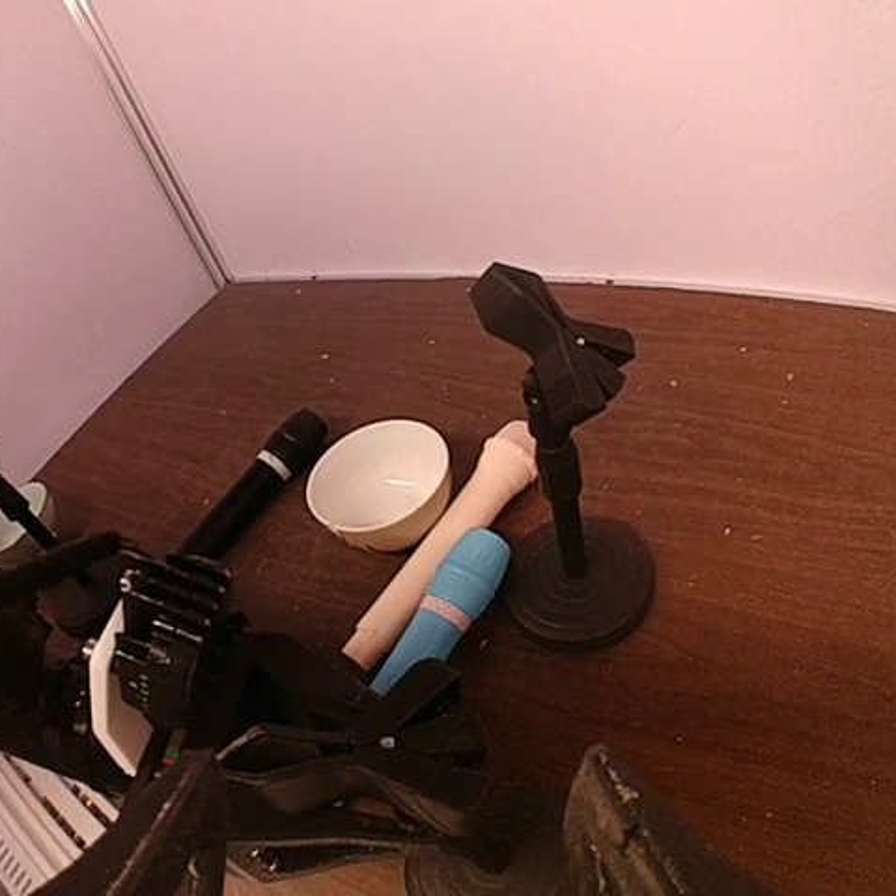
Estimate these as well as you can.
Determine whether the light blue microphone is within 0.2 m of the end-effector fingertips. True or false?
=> False.
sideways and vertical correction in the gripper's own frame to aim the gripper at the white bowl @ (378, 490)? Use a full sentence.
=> In the tool frame, pointing the fingers straight at the white bowl @ (378, 490) calls for a shift of 0.009 m to the left and 0.165 m down.
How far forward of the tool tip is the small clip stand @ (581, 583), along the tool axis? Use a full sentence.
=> Depth-wise, along the approach, the small clip stand lies in front of the fingers by 0.274 m.
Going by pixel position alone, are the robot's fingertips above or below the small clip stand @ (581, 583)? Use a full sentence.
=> The robot's fingertips appear below the small clip stand @ (581, 583) in the camera image.
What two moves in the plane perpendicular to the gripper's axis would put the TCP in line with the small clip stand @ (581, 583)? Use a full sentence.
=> The sideways and vertical offset from the gripper's axis to the small clip stand @ (581, 583) is 0.130 m to the right and 0.162 m down.
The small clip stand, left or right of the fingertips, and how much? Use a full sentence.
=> The TCP must translate sideways to align with the small clip stand, by 0.130 m to the right.
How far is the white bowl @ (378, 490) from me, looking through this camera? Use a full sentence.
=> In camera coordinates, the white bowl @ (378, 490) has a depth of 0.540 m.
